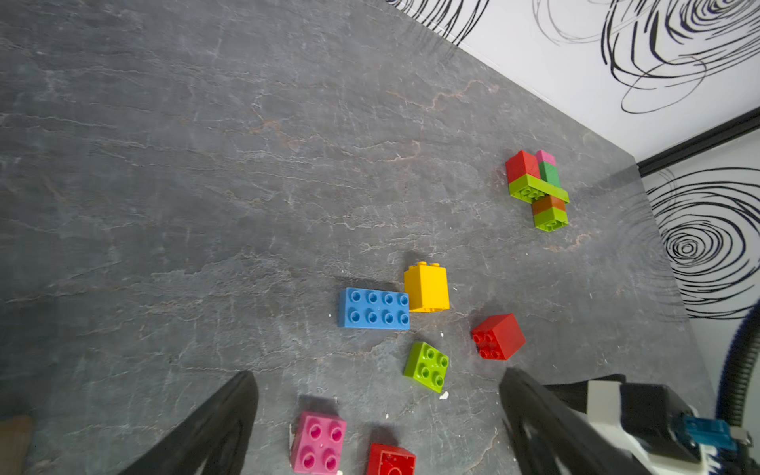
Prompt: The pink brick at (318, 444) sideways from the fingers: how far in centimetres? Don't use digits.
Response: four centimetres to the left

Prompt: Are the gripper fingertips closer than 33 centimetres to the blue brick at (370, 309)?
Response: yes

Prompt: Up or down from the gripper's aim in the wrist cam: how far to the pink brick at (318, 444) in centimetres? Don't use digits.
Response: twelve centimetres down

